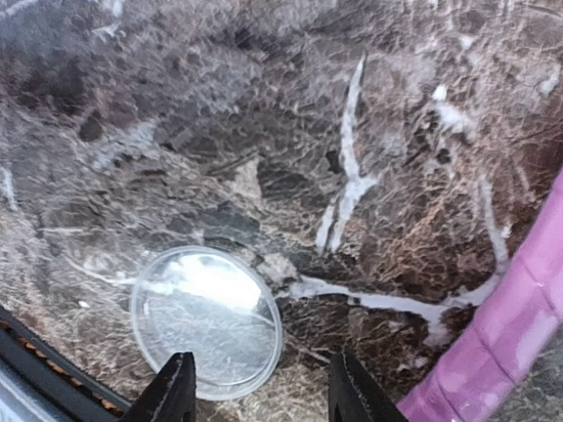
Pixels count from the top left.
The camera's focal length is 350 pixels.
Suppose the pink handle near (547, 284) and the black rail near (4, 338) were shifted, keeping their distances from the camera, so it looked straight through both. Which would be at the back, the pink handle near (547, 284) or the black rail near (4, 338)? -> The black rail
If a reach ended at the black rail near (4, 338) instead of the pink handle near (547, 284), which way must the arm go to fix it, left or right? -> Right
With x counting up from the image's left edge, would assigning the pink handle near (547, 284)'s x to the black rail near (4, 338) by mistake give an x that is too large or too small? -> Too large
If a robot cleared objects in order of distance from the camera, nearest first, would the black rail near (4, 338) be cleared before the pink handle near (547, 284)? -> No
